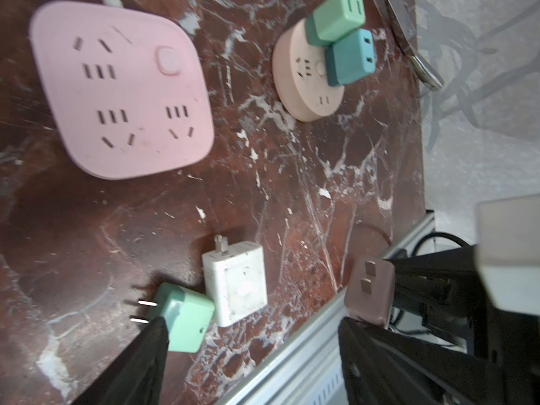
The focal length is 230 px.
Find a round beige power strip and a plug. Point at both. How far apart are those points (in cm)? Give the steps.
Round beige power strip: pixel (312, 100), depth ≈ 25.9 cm
Plug: pixel (233, 265), depth ≈ 20.0 cm
Offset across the image ≈ 18.1 cm
Depth offset = 25.9 - 20.0 = 5.9 cm
Distance = √(offset across the image² + depth offset²) = √(18.1² + 5.9²) = 19.0 cm
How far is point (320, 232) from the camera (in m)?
0.324
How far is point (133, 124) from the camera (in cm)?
15.0
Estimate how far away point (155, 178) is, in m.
0.188
